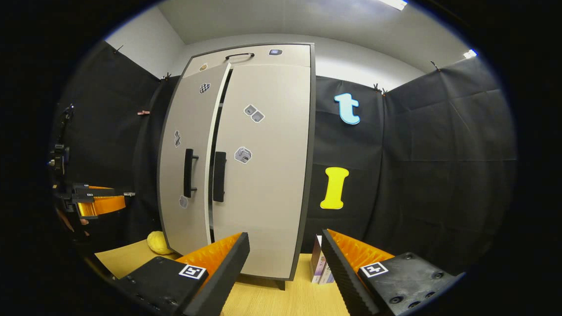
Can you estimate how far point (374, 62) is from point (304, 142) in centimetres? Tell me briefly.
Roughly 184.2cm.
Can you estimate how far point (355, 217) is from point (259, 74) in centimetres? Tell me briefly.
Roughly 117.0cm.
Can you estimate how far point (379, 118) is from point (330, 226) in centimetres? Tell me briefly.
Roughly 104.0cm.
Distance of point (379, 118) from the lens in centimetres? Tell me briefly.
Maybe 108.8cm.
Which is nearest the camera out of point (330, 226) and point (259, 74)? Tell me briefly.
Point (259, 74) sits closer.
